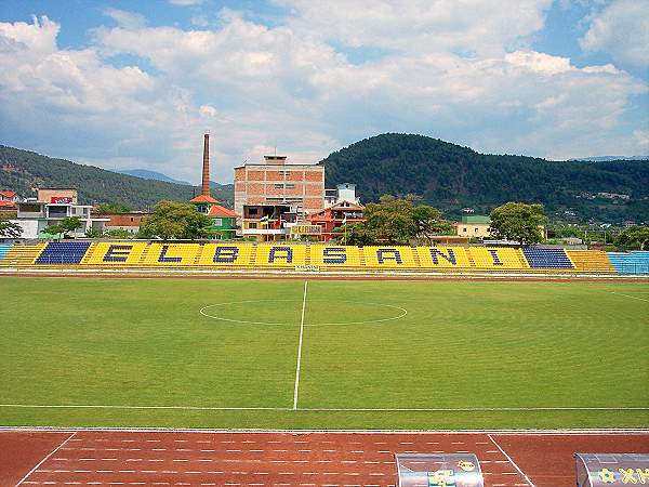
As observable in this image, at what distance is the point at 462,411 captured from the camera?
1562cm

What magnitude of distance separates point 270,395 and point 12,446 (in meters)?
6.24

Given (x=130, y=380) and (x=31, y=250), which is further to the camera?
(x=31, y=250)

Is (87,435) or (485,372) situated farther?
(485,372)

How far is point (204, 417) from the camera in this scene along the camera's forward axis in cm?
1511

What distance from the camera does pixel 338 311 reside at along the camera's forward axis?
109 ft

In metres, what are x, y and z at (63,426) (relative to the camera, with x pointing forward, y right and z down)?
(14.32, -5.77, 4.05)

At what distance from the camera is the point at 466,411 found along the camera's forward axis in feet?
51.2

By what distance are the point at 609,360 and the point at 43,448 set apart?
1716cm

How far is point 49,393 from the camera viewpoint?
1703 centimetres

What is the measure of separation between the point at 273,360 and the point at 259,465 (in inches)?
347

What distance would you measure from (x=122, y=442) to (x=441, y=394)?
8.18 m

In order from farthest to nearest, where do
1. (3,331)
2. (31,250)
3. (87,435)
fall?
(31,250)
(3,331)
(87,435)

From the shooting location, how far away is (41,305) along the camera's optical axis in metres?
34.4

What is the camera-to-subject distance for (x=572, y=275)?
57469 mm

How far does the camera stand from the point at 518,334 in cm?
2639

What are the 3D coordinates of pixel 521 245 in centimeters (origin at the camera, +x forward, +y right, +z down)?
(7775, 2368, 19)

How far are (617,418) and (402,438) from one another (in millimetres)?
5388

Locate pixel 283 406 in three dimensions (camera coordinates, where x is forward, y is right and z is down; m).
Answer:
(16.03, -1.00, 4.03)

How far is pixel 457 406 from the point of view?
1608 centimetres

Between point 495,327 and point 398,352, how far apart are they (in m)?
7.51

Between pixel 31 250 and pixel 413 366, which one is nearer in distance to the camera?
pixel 413 366

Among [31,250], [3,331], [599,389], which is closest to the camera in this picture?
[599,389]
